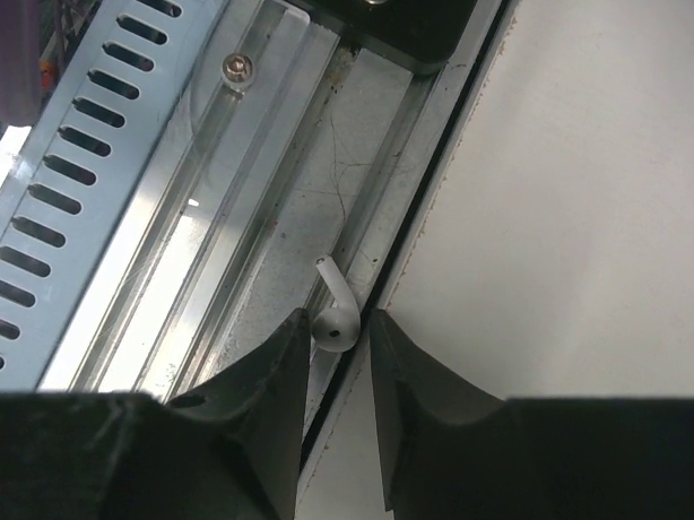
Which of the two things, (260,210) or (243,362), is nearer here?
(243,362)

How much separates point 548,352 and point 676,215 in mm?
73

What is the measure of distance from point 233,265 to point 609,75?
0.157 metres

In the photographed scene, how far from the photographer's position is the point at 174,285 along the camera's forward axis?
0.147m

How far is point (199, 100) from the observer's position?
0.150 metres

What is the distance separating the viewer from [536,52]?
164 millimetres

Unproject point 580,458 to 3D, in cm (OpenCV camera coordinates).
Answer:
(1.7, 1.4, 3.1)

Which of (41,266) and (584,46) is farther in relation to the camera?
(584,46)

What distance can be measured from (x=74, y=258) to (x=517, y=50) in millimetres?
173

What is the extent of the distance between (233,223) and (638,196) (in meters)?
0.150

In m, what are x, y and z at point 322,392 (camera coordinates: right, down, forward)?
(-0.008, 0.046, 0.151)

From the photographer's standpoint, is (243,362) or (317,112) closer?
(243,362)

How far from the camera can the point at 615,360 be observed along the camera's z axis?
0.530 feet

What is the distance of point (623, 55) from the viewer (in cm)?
16.8

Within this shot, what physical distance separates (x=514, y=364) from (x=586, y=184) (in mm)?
72

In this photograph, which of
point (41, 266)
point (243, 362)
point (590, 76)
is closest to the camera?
point (243, 362)

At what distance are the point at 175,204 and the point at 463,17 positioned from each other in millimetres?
120

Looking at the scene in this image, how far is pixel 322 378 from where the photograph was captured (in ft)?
0.497

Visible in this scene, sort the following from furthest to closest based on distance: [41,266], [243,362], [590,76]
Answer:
[590,76] > [41,266] > [243,362]

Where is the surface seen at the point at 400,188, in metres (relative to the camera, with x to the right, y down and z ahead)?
(0.019, -0.025, 0.157)

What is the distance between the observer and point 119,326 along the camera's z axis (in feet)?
0.473

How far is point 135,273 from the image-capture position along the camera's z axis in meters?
0.146

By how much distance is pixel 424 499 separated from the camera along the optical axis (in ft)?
0.209
